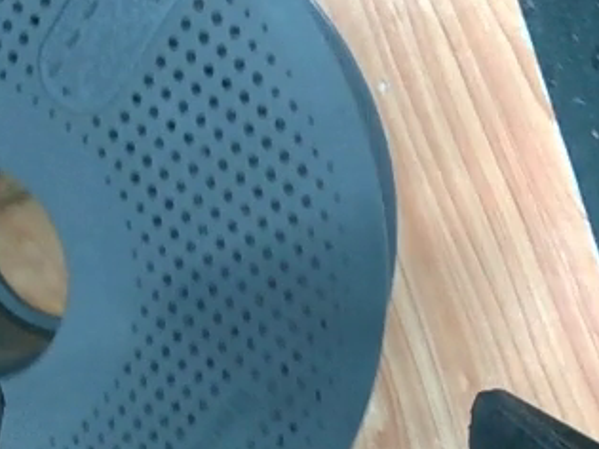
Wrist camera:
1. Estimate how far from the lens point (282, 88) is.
16.9cm
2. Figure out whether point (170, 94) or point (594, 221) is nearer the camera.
point (170, 94)
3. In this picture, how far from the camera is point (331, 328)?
17.4cm
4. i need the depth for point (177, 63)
17.1cm
